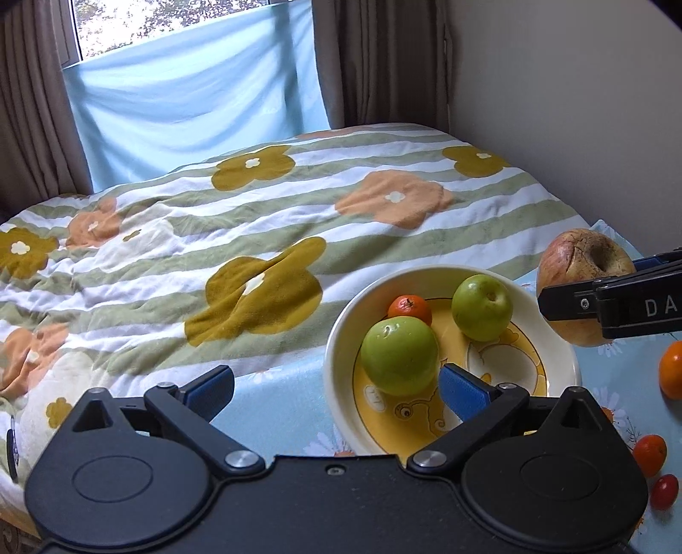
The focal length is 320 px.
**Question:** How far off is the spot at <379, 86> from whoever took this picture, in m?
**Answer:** 1.126 m

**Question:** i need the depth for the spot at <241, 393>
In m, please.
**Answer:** 0.240 m

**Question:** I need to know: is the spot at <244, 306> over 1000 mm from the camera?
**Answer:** no

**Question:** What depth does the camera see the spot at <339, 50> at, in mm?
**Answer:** 1002 mm

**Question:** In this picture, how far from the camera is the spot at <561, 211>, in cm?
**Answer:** 62.1 cm

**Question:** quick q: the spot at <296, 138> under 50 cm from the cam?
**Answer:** no

